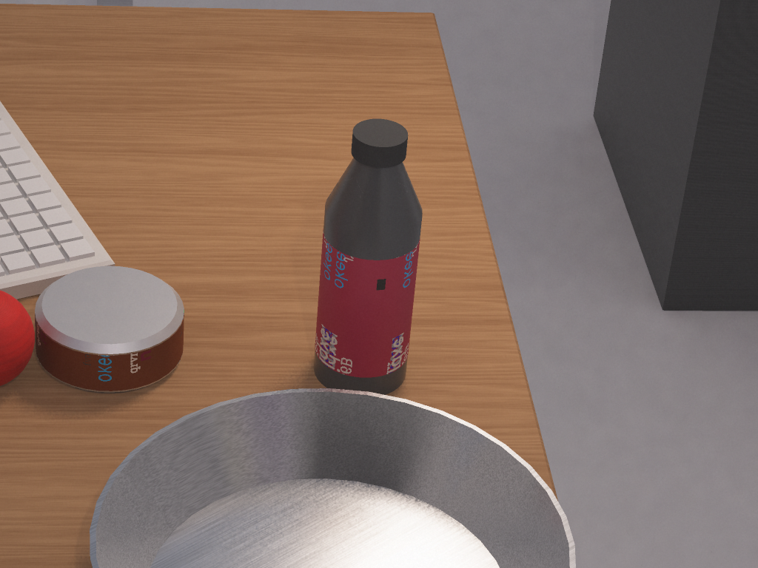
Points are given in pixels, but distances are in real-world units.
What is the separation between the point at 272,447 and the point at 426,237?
262 mm

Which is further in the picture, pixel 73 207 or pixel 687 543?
pixel 687 543

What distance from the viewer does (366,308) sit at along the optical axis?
1.157m

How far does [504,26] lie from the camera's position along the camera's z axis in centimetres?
294.6

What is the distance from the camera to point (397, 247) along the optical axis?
3.735 ft

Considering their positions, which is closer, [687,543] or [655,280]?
[687,543]

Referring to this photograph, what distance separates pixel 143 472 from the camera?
1071 millimetres

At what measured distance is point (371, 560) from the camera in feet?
3.530

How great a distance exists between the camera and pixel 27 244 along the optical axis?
1.266m

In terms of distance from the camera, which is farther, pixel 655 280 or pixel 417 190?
pixel 655 280

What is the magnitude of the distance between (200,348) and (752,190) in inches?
47.69

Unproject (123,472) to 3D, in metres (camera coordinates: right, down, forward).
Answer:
(-0.130, 0.096, 1.058)

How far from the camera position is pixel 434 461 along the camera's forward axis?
1115 mm

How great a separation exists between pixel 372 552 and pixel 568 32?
6.395ft

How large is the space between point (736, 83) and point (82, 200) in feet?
3.496

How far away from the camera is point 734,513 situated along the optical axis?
2.109m

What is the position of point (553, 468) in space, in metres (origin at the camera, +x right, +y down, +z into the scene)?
(0.180, 0.191, 2.147)
